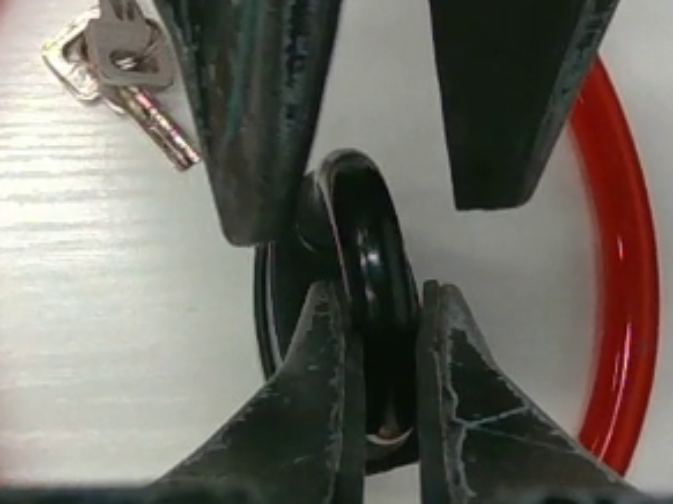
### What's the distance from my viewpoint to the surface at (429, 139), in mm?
232

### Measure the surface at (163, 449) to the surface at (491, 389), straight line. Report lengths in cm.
12.5

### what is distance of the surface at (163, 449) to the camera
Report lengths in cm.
21.1

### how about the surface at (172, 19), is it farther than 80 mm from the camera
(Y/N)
Y.

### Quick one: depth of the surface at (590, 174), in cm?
23.2

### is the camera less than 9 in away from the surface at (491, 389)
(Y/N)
Y.

